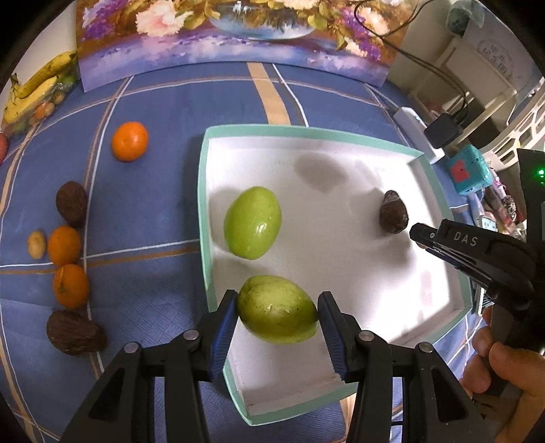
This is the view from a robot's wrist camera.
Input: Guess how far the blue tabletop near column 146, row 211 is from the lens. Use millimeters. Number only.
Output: 149
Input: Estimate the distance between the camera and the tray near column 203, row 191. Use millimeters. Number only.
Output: 140
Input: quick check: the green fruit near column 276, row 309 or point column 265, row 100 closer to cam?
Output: green fruit near column 276, row 309
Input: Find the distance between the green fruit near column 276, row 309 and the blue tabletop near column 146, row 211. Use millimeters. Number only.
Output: 132
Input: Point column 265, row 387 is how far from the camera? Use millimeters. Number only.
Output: 130
